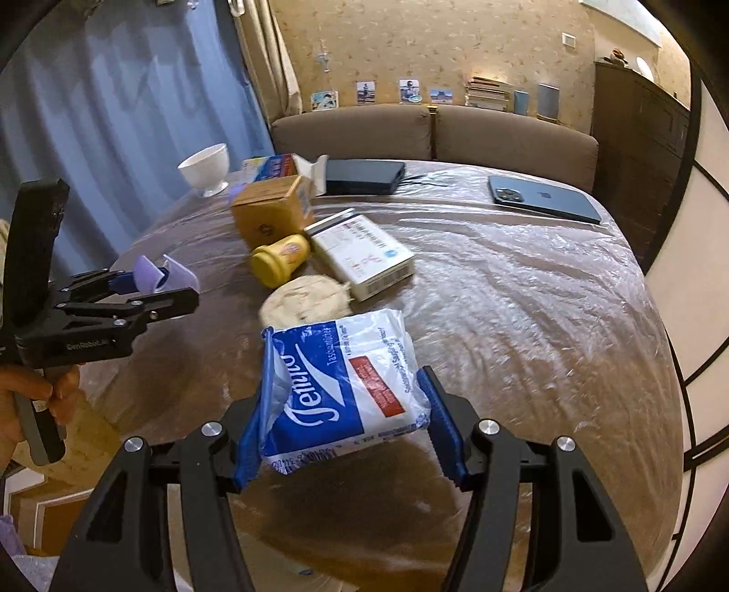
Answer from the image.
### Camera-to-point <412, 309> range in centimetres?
17.9cm

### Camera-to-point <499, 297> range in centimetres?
17.4cm

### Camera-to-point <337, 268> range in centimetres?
19.7cm

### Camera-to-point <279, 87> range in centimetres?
118.8cm

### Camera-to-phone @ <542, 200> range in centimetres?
23.8cm

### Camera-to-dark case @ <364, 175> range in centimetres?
28.8cm

